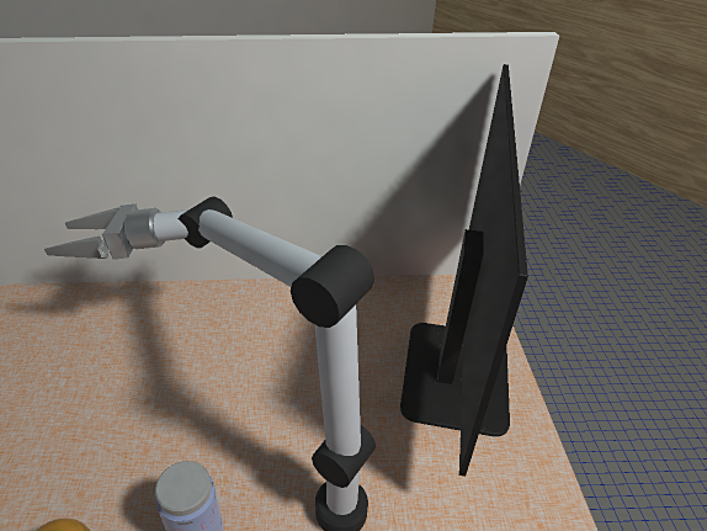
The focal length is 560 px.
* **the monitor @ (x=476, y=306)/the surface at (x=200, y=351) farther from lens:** the surface at (x=200, y=351)
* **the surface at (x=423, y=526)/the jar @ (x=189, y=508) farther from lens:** the surface at (x=423, y=526)
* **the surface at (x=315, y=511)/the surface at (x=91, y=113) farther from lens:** the surface at (x=91, y=113)
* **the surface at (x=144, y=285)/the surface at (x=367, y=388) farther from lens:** the surface at (x=144, y=285)
